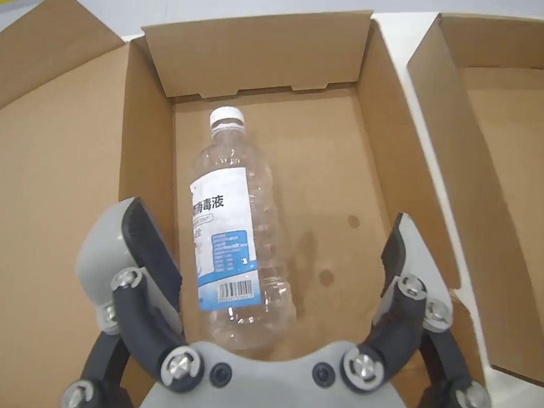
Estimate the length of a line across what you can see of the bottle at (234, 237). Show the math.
Real size ≈ 18.1 cm
Edges: (212, 111), (254, 348)
Size in the image = √((254 - 212)² + (348 - 111)²) = 241 px
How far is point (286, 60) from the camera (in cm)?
23.4
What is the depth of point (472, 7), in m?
1.423
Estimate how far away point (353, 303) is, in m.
0.209
